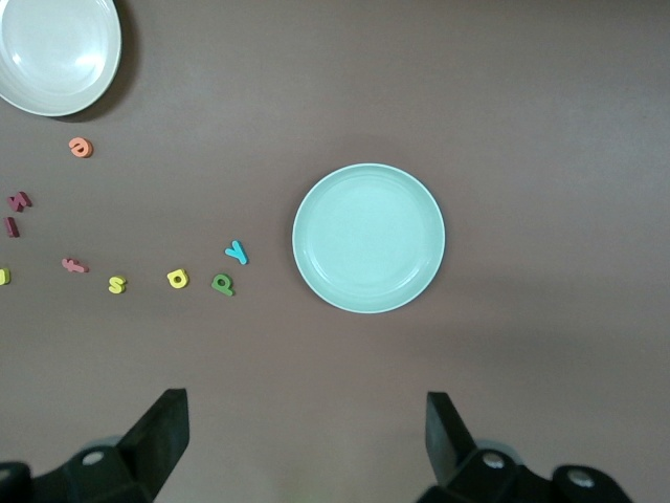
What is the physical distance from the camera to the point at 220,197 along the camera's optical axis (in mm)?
554

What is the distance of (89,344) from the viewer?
24.05 inches

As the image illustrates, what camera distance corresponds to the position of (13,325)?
61.1 cm

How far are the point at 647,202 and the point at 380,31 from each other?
16.18 inches

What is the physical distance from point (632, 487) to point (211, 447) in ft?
2.123

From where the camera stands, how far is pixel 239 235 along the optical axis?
56.3cm

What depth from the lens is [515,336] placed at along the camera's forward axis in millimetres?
572

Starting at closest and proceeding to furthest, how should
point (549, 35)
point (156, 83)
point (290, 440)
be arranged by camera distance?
point (549, 35) → point (156, 83) → point (290, 440)

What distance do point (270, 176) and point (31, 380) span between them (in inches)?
19.72

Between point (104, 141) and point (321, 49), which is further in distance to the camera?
point (104, 141)

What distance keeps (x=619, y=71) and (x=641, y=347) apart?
37.2 cm

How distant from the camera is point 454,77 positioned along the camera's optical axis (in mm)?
508

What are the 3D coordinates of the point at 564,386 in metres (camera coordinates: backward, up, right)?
(-0.583, -0.193, 0.330)

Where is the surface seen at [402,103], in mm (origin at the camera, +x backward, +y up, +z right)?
(-517, 192, 83)

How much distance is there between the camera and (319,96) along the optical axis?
521mm

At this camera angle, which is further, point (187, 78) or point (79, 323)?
point (79, 323)

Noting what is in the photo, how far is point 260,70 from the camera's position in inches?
20.40

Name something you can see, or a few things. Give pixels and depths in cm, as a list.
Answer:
- green plate (367, 239): 55.1 cm
